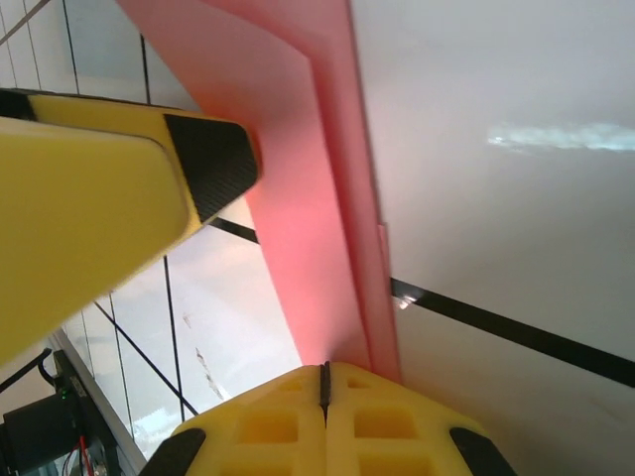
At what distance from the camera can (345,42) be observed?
80 mm

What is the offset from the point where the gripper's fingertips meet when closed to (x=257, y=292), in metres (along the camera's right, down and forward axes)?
(-0.021, -0.018, 0.032)

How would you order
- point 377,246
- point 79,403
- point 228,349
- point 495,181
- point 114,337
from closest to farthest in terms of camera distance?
point 495,181, point 377,246, point 228,349, point 114,337, point 79,403

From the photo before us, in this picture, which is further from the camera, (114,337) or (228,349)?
(114,337)

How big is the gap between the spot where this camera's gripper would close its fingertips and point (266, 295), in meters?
0.039

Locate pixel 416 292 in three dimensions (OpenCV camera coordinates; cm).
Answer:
(2.1, 1.0, 8.1)

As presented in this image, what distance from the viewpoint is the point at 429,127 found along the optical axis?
0.072 meters

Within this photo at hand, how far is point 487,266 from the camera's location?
0.227 feet

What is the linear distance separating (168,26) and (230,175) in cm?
7.2

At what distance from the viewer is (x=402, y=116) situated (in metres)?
0.075

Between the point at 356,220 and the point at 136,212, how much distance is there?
0.047m

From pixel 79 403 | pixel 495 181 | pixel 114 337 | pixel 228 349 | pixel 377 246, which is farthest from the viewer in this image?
pixel 79 403

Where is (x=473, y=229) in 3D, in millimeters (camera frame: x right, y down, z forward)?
(28, -2, 70)

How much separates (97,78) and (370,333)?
7.45 inches

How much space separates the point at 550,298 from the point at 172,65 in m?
0.131

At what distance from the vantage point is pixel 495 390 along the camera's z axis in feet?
0.239

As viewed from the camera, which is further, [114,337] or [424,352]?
[114,337]

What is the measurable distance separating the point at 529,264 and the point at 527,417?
0.093 feet

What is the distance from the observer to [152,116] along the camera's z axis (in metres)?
0.079

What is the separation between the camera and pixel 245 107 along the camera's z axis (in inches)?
4.26

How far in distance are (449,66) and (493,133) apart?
0.55 inches

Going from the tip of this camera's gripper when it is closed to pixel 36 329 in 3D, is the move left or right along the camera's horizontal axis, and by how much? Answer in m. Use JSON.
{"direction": "left", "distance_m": 0.038}

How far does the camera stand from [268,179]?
106mm

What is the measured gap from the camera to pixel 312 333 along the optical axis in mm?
107

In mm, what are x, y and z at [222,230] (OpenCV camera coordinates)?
(-32, -4, 134)

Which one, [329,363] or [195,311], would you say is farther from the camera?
[195,311]

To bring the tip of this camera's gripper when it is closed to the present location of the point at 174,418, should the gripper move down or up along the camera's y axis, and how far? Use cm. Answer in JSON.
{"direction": "down", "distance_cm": 6.2}
